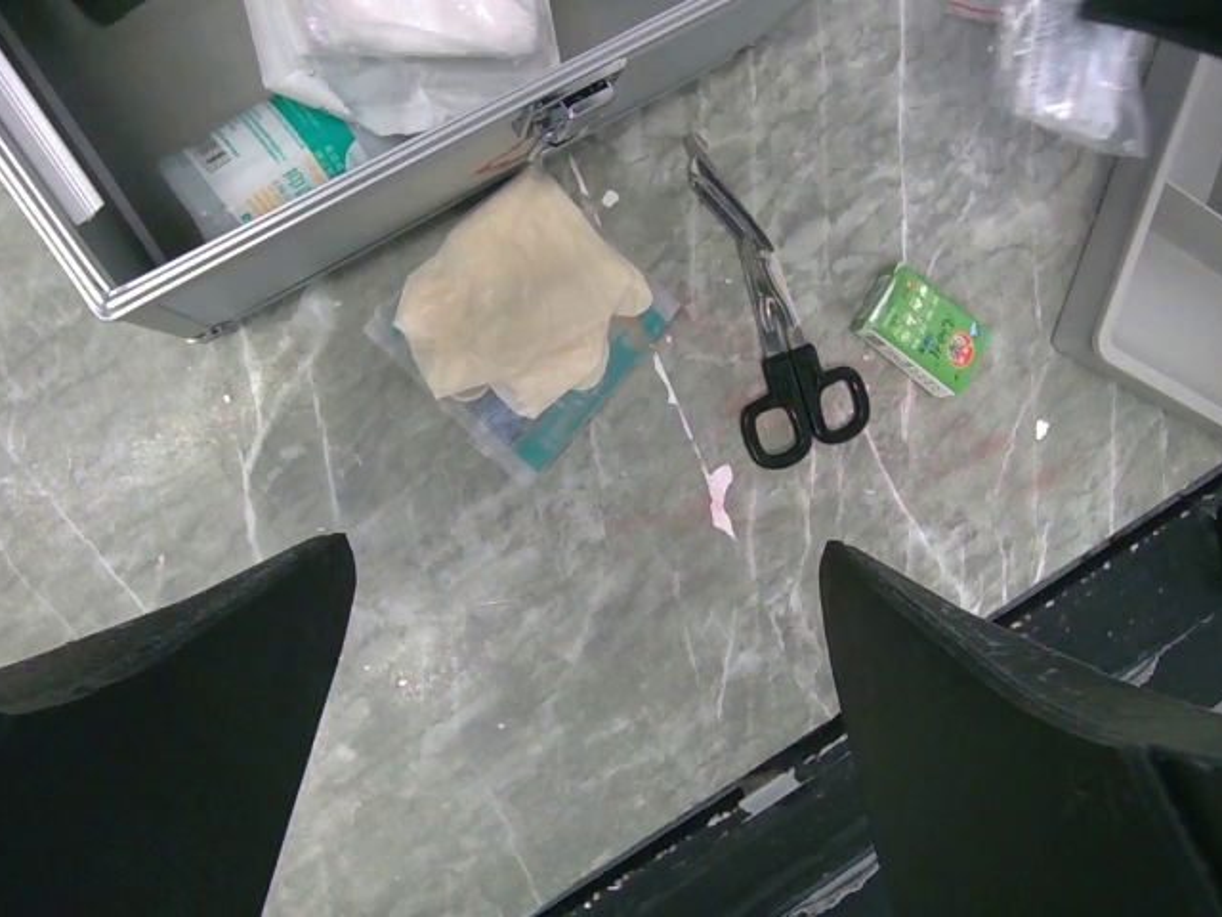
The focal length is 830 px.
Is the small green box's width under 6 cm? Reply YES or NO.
YES.
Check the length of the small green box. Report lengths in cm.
6.0 cm.
